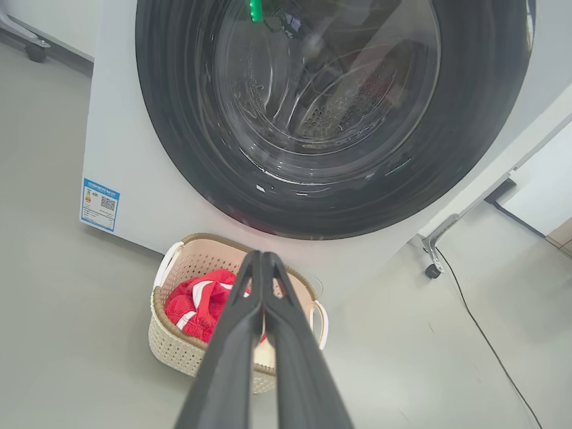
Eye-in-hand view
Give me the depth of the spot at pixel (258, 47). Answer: 38.0 cm
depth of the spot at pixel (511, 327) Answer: 127.2 cm
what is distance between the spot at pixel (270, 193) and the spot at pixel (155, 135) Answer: 19.3 cm
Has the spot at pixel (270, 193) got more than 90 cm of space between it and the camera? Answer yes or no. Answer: no
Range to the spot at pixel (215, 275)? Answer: 48.7 cm
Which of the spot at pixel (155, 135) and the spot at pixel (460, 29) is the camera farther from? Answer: the spot at pixel (155, 135)
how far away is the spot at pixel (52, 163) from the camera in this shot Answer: 60.1 cm
